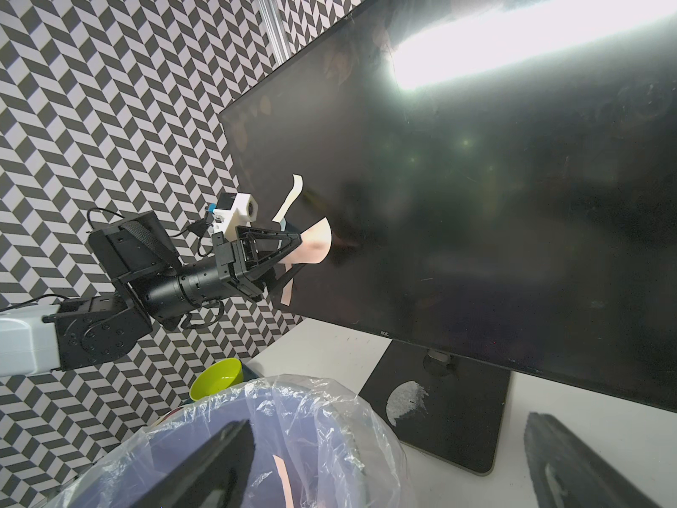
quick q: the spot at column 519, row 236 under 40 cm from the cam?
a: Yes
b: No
a: Yes
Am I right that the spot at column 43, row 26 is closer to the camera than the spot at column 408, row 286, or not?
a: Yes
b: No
b: No
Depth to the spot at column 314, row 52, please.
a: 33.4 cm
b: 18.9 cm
a: 33.4 cm
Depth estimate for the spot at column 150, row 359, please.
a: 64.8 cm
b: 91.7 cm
a: 64.8 cm
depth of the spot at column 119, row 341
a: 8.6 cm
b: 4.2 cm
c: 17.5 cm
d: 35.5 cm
d: 35.5 cm
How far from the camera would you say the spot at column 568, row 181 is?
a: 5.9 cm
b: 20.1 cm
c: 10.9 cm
b: 20.1 cm
